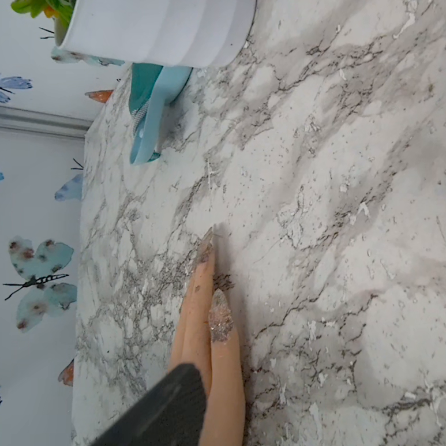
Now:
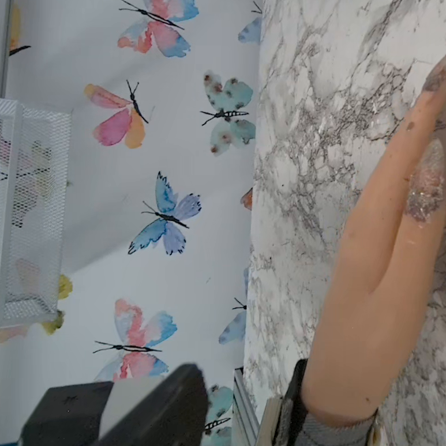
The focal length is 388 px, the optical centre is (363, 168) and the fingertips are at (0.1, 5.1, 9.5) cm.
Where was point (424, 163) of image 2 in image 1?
[215, 305]
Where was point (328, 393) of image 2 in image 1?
out of view
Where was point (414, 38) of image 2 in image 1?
[210, 216]
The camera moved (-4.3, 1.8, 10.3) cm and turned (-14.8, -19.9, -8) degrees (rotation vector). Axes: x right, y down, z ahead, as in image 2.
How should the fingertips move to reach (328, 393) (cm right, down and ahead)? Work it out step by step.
Match in image 1: out of view, so can't triangulate
Depth by eye ≈ 17.3 cm
Right of the camera ≈ -1.6 cm
Down from the camera ≈ 9.4 cm
Offset = (right, down, depth) − fingertips = (-1.6, 9.4, 17.3) − (0.1, 5.1, 9.5) = (-1.7, 4.3, 7.8) cm
Between the fingers? no
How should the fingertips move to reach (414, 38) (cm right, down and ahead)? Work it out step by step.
Match in image 1: (210, 216)
Lens distortion: small, but non-square pixels can throw off triangulation
Depth by eye ≈ 26.3 cm
Right of the camera ≈ 3.4 cm
Down from the camera ≈ -8.2 cm
Offset = (right, down, depth) − fingertips = (3.4, -8.2, 26.3) − (0.1, 5.1, 9.5) = (3.3, -13.3, 16.8) cm
Between the fingers? no
